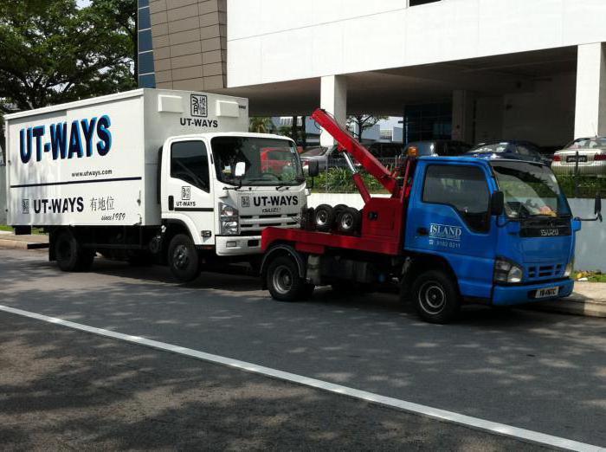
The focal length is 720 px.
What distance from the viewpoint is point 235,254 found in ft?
37.1

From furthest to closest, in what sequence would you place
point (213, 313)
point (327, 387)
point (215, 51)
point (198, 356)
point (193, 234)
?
point (215, 51)
point (193, 234)
point (213, 313)
point (198, 356)
point (327, 387)

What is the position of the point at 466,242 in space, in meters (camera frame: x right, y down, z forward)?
(1.92, 0.20, 8.45)

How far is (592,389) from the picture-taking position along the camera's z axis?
6.03 meters

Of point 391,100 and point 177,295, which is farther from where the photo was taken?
point 391,100

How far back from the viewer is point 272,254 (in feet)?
35.3

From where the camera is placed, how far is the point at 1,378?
20.5 ft

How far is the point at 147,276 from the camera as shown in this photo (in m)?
13.5

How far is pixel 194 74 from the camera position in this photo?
33.7 meters

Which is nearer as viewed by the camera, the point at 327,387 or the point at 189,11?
the point at 327,387

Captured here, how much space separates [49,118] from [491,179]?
926 cm

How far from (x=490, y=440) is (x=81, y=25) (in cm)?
3768

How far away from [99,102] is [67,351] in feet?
21.6

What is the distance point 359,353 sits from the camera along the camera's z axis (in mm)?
7242

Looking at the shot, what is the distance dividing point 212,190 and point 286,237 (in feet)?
5.14

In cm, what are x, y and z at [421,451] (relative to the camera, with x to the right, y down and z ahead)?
(75, 142, 453)

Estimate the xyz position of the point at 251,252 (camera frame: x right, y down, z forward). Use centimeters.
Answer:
(-82, 42, 1147)

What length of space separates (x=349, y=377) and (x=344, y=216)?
383 cm

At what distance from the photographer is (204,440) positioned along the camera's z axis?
475 centimetres

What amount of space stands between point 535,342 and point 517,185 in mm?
1904

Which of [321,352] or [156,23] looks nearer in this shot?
[321,352]

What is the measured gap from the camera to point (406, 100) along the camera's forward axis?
41.5 m

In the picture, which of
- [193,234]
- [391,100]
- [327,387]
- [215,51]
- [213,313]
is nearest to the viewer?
[327,387]
